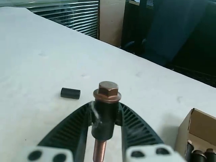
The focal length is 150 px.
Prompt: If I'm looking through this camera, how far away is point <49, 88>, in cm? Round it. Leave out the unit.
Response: 31

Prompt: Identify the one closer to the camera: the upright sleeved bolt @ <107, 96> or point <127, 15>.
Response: upright sleeved bolt @ <107, 96>

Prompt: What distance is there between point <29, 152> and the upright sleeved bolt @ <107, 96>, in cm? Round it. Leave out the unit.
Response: 6

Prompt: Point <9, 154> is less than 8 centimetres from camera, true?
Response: No.

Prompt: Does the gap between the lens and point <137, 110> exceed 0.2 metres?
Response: Yes.

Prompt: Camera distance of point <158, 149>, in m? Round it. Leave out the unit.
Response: 0.08

